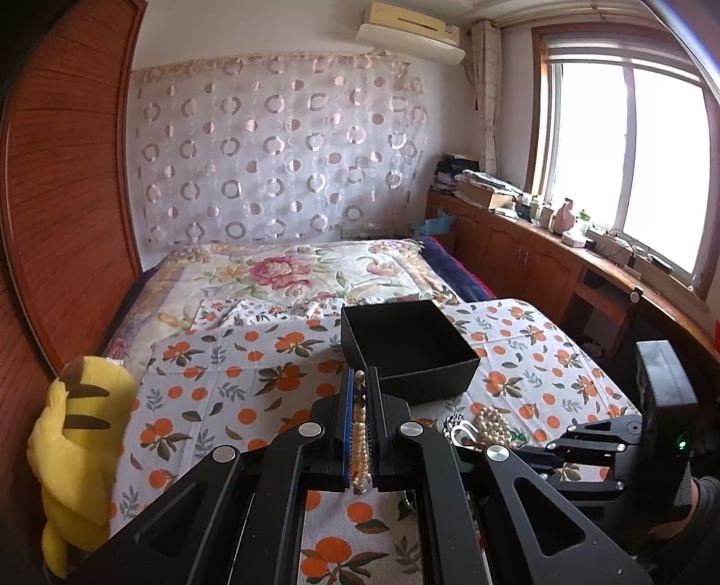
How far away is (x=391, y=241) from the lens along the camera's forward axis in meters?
1.54

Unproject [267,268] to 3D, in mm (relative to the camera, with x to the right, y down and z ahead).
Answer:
(-407, -165, 1165)

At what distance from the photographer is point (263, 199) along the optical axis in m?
1.86

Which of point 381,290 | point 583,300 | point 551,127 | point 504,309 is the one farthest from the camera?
point 551,127

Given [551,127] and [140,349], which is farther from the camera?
[551,127]

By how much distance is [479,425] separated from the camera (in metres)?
0.26

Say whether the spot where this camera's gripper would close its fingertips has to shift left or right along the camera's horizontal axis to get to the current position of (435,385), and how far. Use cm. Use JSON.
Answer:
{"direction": "right", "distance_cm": 7.9}

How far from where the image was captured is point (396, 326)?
1.214 feet

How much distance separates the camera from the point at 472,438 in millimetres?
249

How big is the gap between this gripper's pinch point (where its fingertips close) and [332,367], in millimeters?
208

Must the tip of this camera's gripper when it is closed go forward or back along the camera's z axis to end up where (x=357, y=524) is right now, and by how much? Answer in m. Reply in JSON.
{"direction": "forward", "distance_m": 0.044}

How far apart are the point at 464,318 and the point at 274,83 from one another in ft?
6.62

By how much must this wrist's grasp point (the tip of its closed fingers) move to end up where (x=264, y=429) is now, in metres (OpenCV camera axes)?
(-0.096, 0.089, 0.118)

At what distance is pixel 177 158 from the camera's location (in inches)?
57.43

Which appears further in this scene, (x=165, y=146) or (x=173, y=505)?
(x=165, y=146)

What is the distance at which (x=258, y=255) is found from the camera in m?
1.27

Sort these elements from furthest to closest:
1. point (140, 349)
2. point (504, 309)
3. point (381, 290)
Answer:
point (381, 290)
point (140, 349)
point (504, 309)

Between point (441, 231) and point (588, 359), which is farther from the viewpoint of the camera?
point (441, 231)

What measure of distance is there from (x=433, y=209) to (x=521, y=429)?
7.170ft

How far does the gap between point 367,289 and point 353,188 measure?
1291 mm

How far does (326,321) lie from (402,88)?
2.16 m

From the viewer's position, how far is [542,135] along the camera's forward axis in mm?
1391

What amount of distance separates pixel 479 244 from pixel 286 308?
4.641 ft

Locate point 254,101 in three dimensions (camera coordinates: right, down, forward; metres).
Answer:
(-0.738, -1.439, 1.442)

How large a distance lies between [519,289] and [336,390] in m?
1.53

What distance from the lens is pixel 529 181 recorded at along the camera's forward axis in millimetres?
1614

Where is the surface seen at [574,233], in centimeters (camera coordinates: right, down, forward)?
(119.1, -40.5, 115.6)
